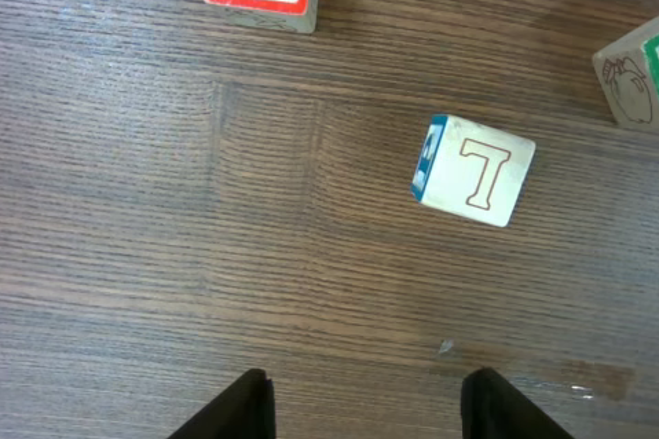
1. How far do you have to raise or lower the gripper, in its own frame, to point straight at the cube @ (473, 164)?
29 millimeters up
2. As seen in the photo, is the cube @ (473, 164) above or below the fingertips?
above
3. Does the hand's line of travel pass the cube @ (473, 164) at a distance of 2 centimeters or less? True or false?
false
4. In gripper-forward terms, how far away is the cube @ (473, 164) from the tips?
approximately 67 millimeters
